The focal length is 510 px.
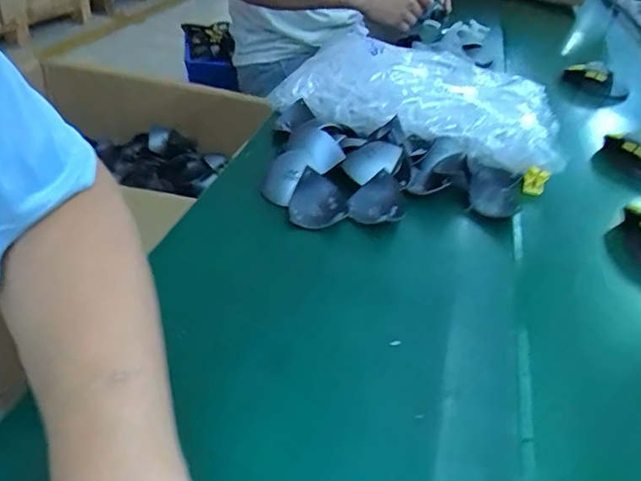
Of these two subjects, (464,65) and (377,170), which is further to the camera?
(464,65)

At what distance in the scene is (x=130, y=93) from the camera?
3.405 feet

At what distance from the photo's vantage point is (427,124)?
1.937 ft

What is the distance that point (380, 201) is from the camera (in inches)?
19.29

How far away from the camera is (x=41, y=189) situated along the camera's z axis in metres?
0.290

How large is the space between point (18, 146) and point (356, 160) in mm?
310

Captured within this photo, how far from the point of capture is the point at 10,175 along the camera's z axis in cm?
27.2

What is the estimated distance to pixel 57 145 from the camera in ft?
0.976

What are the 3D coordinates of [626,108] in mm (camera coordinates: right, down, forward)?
(554, -239, 927)

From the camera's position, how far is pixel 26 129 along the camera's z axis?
0.913ft

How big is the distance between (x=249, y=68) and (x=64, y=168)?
3.336 feet

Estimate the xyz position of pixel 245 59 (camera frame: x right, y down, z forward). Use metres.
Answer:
(-0.182, -0.437, 1.236)

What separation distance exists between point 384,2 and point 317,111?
462mm

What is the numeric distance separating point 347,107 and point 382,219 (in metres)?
0.203

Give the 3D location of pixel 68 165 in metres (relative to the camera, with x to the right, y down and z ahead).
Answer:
(-0.149, -0.044, 0.303)

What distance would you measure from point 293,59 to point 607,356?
850 millimetres

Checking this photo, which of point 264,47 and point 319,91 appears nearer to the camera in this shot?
point 319,91

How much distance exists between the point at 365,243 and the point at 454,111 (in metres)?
0.243

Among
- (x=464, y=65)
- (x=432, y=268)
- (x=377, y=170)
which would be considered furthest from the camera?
(x=464, y=65)

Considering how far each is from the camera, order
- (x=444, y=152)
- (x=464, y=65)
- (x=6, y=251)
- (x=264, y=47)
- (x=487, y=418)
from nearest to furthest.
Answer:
(x=6, y=251) → (x=487, y=418) → (x=444, y=152) → (x=464, y=65) → (x=264, y=47)

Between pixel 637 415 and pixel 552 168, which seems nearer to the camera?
pixel 552 168

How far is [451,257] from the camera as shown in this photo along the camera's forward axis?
1.538 feet

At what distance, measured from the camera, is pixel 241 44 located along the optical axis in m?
1.231
